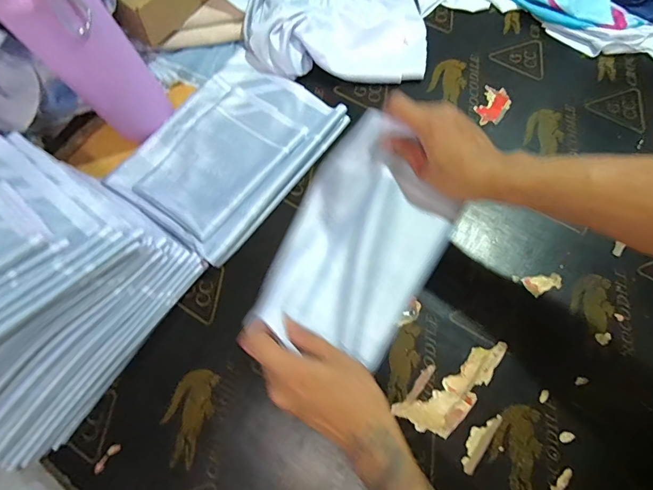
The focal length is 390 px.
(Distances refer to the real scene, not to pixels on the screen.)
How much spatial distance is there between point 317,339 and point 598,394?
353 millimetres

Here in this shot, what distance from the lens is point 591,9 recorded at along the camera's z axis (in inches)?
22.74

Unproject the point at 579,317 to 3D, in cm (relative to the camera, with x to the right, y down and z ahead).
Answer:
(32.5, 9.2, 47.0)

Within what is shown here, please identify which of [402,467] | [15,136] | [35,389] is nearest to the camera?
[402,467]

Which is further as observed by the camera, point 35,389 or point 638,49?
point 638,49

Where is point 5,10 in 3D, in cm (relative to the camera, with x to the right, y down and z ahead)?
(-29.5, -21.6, 37.9)

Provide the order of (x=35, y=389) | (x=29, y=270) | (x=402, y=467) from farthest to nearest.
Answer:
(x=35, y=389) > (x=29, y=270) > (x=402, y=467)

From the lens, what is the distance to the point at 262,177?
0.547 meters

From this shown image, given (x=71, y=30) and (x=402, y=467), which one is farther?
(x=71, y=30)

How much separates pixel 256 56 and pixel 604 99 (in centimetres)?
54.0

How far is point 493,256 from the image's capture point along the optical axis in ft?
1.676

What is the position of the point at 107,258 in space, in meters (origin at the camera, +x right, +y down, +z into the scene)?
(-0.222, 0.014, 0.411)

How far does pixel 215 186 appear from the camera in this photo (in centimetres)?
54.7

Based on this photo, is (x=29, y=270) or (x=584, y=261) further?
(x=584, y=261)

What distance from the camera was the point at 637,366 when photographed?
17.38 inches

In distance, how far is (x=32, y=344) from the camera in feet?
1.309

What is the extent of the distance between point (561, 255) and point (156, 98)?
60.1 centimetres

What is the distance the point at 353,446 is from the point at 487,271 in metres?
0.296

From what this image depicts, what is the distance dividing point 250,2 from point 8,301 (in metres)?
0.504

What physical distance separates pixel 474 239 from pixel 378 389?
0.273m

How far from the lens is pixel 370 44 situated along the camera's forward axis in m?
0.598

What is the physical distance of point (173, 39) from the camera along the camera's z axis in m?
0.597

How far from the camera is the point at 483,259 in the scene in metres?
0.514
